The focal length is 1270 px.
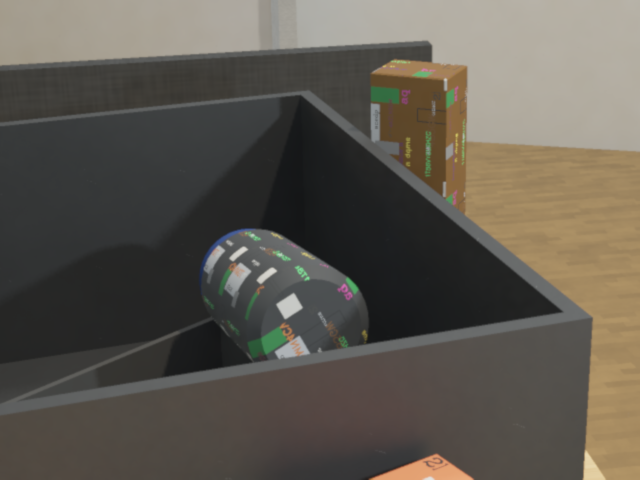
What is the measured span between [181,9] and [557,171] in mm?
1309

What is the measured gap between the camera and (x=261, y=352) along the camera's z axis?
636mm

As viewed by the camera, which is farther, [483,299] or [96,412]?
[483,299]

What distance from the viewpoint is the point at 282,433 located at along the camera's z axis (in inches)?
19.65

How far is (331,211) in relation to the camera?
83.8 cm

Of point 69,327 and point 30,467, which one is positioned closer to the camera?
point 30,467

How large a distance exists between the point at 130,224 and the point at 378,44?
0.35 meters

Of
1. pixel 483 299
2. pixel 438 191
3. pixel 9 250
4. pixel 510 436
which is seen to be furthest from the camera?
pixel 9 250

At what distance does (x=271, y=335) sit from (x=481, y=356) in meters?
0.15

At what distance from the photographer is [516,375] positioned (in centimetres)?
52.4

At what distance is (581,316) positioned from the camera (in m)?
0.53

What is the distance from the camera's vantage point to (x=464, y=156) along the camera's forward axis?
801 millimetres

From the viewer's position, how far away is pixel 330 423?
50.4 cm

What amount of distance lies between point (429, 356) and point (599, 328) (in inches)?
88.06

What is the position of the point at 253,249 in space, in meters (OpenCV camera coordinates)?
(-0.036, 0.005, 0.697)

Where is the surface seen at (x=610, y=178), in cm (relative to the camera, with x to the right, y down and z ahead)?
(81.6, -17.3, 357.8)

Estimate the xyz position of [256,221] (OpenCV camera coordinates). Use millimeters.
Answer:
(-45, -13, 894)

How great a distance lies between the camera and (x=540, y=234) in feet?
10.46

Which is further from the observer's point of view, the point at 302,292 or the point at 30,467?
the point at 302,292

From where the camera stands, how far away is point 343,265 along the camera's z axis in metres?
0.83

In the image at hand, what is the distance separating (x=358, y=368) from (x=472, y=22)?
341.0 centimetres

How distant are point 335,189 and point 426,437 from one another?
1.065 feet

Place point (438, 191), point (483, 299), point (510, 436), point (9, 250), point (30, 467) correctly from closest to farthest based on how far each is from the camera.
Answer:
1. point (30, 467)
2. point (510, 436)
3. point (483, 299)
4. point (438, 191)
5. point (9, 250)
